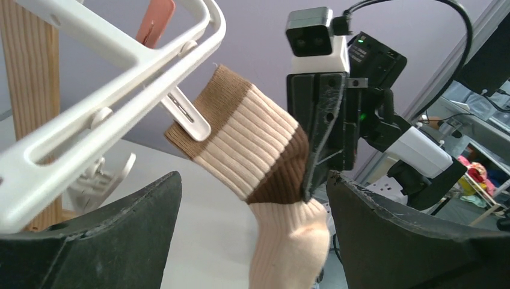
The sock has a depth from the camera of 23 centimetres.
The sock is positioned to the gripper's right.
